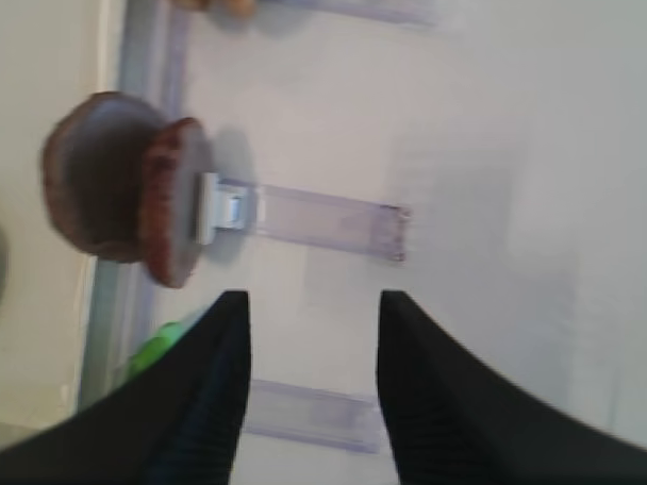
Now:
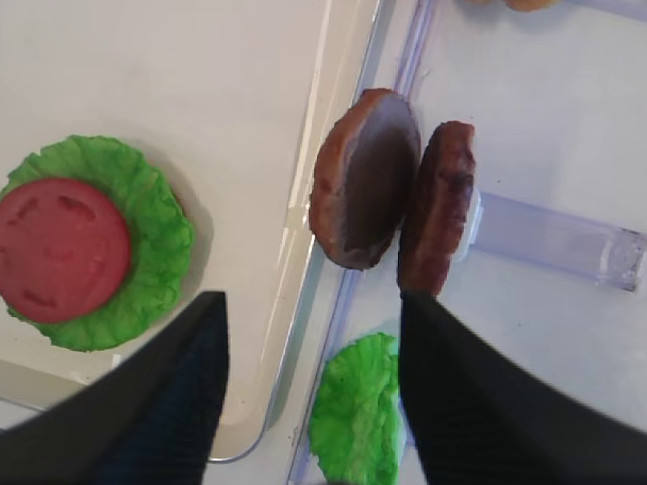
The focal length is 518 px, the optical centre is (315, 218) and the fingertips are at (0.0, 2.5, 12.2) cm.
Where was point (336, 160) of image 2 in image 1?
[50, 156]
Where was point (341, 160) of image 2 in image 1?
[56, 156]
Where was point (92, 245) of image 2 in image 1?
out of view
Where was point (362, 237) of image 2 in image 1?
[117, 230]
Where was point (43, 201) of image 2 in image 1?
out of view
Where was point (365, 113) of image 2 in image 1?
[80, 114]
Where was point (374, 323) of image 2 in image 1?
[175, 319]
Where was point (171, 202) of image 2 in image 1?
out of view
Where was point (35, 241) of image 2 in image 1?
out of view
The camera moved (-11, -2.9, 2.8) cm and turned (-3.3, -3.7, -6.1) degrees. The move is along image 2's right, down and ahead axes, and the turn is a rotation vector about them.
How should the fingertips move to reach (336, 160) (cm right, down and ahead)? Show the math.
Same point in image 1: (50, 156)
Lens distortion: small
Without the rotation = (50, 156) rotated by (3.3, 3.7, 6.1) degrees = (98, 102)
Parallax in x = 98 - 336 = -238 px
Pixels from centre = 98 - 315 = -217 px
Depth = (focal length × move right - pixels from centre × move ahead) / parallax = (518 × (-11) - (-217) × 2.8) / (-238) = (-5698 - (-607.6)) / (-238) = -5090.4 / (-238) = 21.4 cm
Right of the camera = (x - centre x) × depth / focal length = (336 - 315) × 21.4 / 518 = 0.9 cm
Down from the camera = (y - centre y) × depth / focal length = (160 - 218) × 21.4 / 518 = -2.4 cm
From the fingertips = (right, down, depth) - fingertips = (0.9, -2.4, 21.4) - (0.0, 2.5, 12.2) = (0.9, -4.9, 9.2) cm
Between the fingers? no
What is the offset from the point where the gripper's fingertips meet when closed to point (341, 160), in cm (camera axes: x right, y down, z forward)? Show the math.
Same point in image 1: (56, 156)
Lens distortion: small
Without the rotation = (56, 156) rotated by (3.3, 3.7, 6.1) degrees = (104, 103)
Parallax in x = 104 - 341 = -237 px
Pixels from centre = 104 - 315 = -211 px
Depth = (focal length × move right - pixels from centre × move ahead) / parallax = (518 × (-11) - (-211) × 2.8) / (-237) = (-5698 - (-590.8)) / (-237) = -5107.2 / (-237) = 21.5 cm
Right of the camera = (x - centre x) × depth / focal length = (341 - 315) × 21.5 / 518 = 1.1 cm
Down from the camera = (y - centre y) × depth / focal length = (160 - 218) × 21.5 / 518 = -2.4 cm
From the fingertips = (right, down, depth) - fingertips = (1.1, -2.4, 21.5) - (0.0, 2.5, 12.2) = (1.1, -4.9, 9.3) cm
Between the fingers? no
